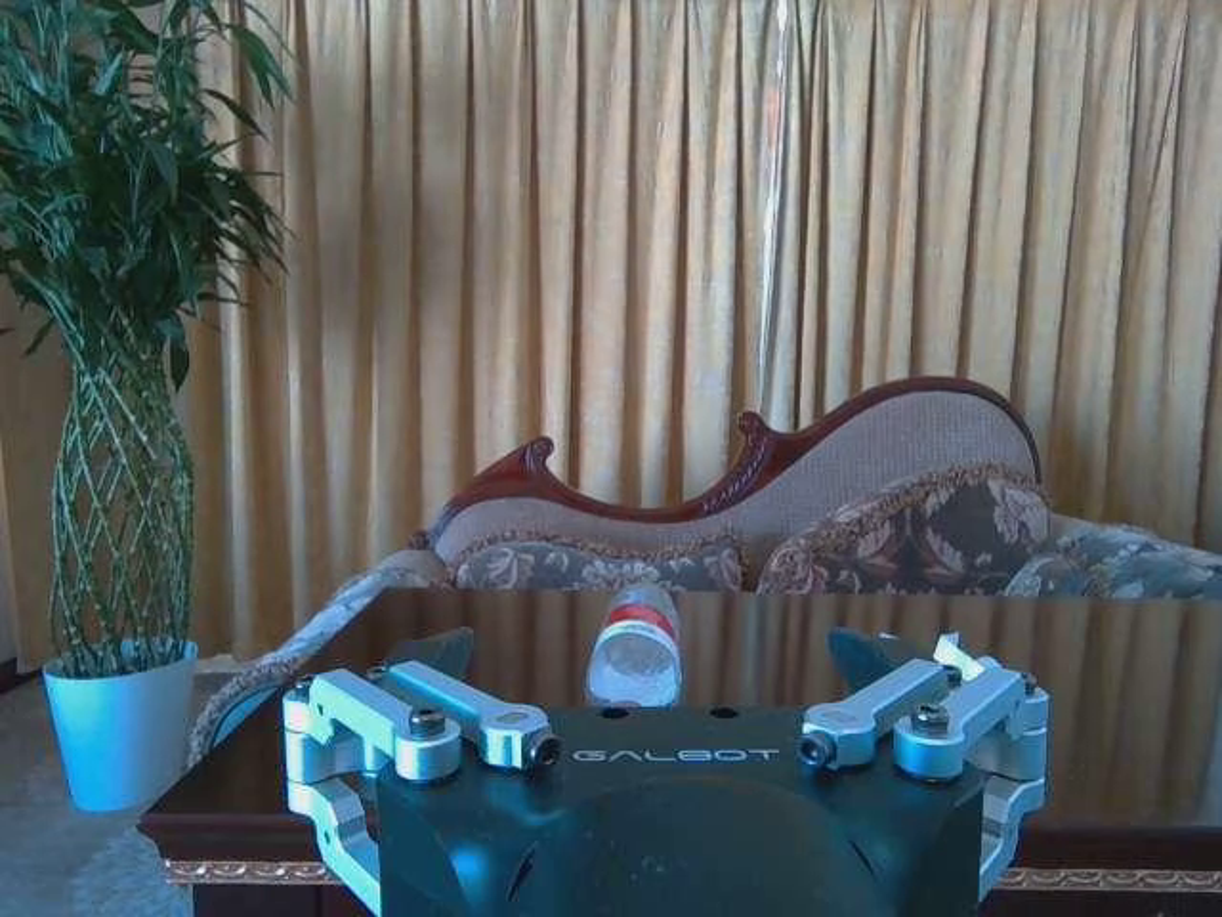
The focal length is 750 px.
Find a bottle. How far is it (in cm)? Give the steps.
Position in the image: (634, 669)
Endpoints: (594, 644), (676, 644)
Apparent span = 676 - 594 = 82 px
Actual span ≈ 6.1 cm
Distance = focal length · actual span / apparent span = 750 · 6.1 / 82 = 55.8 cm
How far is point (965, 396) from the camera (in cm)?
200.3
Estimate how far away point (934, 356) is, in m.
2.584
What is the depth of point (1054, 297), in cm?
256.3
